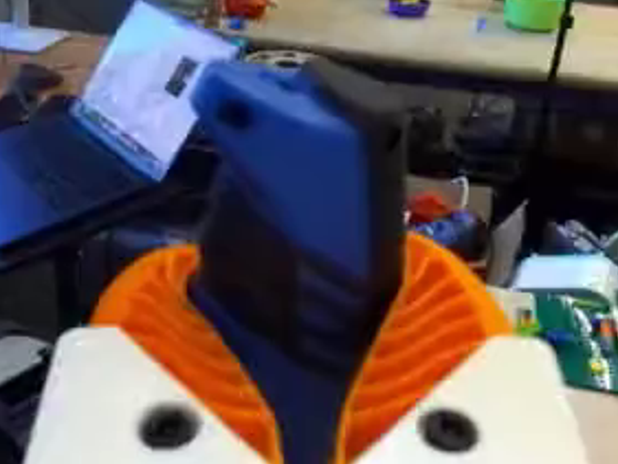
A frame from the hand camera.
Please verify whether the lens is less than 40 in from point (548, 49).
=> no
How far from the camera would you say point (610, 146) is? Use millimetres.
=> 2478 mm
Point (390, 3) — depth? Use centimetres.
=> 252.0 cm
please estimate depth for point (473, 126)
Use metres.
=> 2.786 m
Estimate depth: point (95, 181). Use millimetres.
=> 1106 mm
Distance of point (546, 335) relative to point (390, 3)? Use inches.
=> 73.0 in
